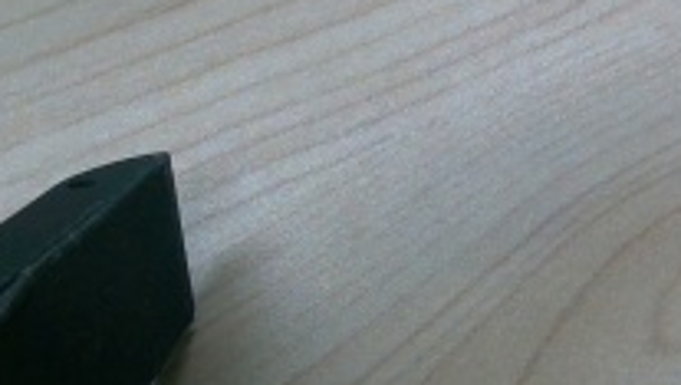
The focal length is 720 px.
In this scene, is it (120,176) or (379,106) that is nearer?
(120,176)

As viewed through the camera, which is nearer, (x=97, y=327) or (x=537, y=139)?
(x=97, y=327)

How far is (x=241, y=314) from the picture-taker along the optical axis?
10.9 cm

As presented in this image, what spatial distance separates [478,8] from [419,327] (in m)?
0.058

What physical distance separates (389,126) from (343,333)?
0.034 m

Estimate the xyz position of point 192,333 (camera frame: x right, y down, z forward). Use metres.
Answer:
(-0.021, 0.020, 0.109)

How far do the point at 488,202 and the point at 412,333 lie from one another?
2.4 centimetres

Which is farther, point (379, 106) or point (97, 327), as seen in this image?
point (379, 106)

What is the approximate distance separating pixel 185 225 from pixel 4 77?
4.3 cm

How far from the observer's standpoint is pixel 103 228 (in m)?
0.077

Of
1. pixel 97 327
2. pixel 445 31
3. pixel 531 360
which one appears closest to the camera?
pixel 97 327

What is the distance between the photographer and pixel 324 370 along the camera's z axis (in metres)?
0.104

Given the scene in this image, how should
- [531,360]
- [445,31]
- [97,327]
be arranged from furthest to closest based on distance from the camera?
[445,31]
[531,360]
[97,327]

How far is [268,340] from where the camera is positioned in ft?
0.352

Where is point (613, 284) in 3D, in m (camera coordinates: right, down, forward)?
(0.041, 0.014, 0.102)

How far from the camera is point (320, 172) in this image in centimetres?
11.6

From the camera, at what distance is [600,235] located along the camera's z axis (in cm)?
10.5

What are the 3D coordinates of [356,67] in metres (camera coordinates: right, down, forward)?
(0.003, -0.021, 0.123)

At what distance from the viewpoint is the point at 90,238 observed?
7.5cm

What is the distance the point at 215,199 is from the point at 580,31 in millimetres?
68

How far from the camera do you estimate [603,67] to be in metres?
0.116

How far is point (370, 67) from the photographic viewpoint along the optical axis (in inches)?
4.83

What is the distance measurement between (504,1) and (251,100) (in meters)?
0.047
